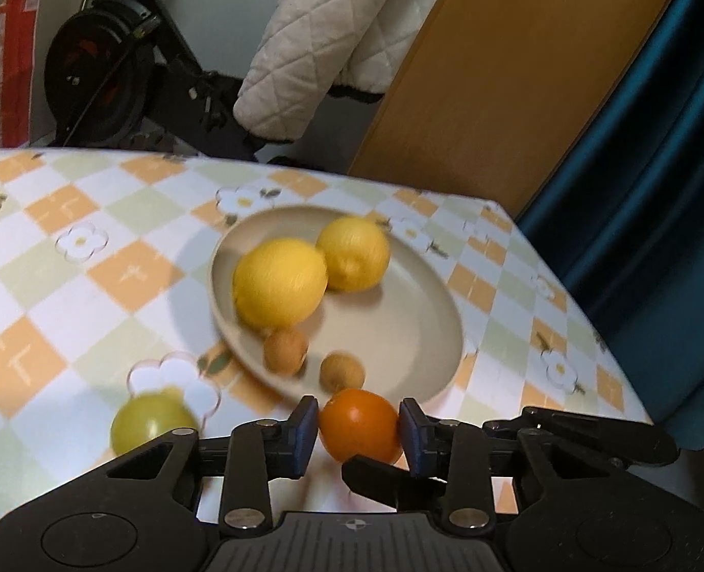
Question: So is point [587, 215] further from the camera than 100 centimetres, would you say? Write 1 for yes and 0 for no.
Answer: 0

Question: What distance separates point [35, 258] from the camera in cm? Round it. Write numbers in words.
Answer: twenty-one centimetres

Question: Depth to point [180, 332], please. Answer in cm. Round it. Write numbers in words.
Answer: twenty-three centimetres

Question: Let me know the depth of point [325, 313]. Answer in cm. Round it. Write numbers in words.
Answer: twenty-eight centimetres

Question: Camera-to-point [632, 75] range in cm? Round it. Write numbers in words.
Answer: forty-three centimetres

